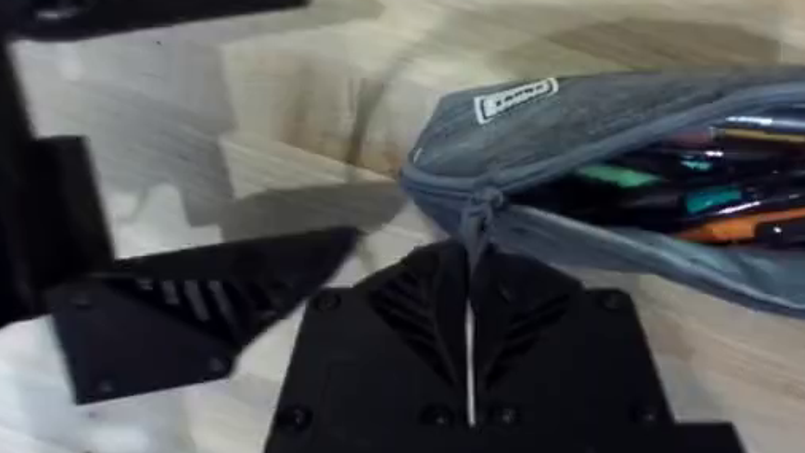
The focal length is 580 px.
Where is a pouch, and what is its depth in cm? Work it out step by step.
Location: (513, 134)
Endpoints: (680, 282), (686, 69)
Size in the image = sqrt((686 - 680)**2 + (282 - 69)**2) = 213 px
Physical size ~ 7.9 cm
Depth = focal length * physical size / size in the image = 580 * 7.9 / 213 = 21.5 cm
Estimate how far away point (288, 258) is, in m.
0.21
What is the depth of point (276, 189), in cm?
31.6
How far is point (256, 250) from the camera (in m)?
0.21
